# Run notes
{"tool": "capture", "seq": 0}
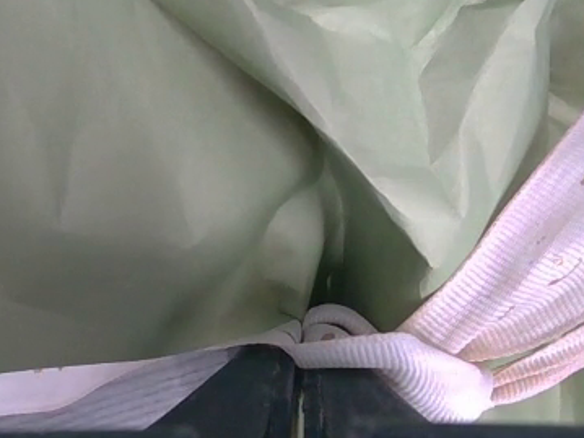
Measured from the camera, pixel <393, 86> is 97 mm away.
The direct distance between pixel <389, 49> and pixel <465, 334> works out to 45 mm.
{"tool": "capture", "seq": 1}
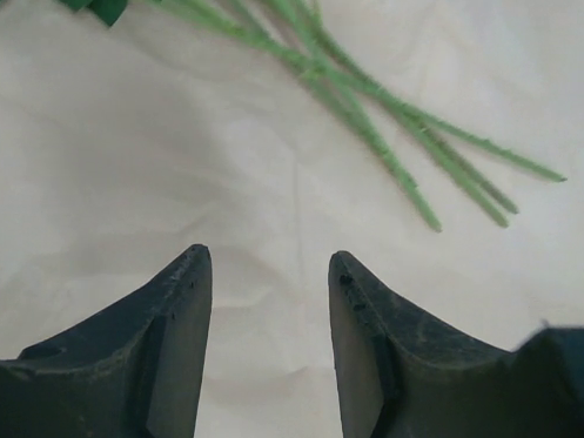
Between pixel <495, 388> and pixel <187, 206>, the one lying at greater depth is pixel <187, 206>.
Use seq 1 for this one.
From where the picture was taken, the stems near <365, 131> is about 299 mm away.
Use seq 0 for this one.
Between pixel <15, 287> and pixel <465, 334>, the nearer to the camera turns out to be pixel <465, 334>.
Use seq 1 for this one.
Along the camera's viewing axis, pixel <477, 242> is 329 mm out.
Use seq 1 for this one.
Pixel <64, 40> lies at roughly 262 mm from the camera.
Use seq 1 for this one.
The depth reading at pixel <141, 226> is 277 mm.
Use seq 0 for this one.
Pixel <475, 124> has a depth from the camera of 100 mm.
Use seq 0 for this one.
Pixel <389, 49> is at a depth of 97 mm.
